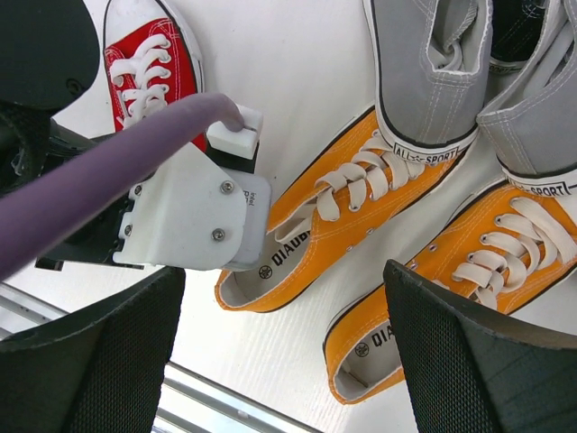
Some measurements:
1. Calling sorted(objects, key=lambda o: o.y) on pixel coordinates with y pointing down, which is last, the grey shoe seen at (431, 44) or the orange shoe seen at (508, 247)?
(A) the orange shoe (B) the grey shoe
A
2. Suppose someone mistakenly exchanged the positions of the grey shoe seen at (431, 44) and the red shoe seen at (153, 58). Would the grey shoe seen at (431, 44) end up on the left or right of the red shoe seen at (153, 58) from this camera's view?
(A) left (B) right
A
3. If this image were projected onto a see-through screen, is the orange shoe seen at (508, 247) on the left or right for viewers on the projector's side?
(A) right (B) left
A
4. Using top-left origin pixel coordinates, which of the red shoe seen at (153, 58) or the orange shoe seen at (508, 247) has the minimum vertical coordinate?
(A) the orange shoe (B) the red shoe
B
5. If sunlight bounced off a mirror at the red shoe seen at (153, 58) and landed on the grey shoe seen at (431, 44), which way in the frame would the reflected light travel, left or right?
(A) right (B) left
A
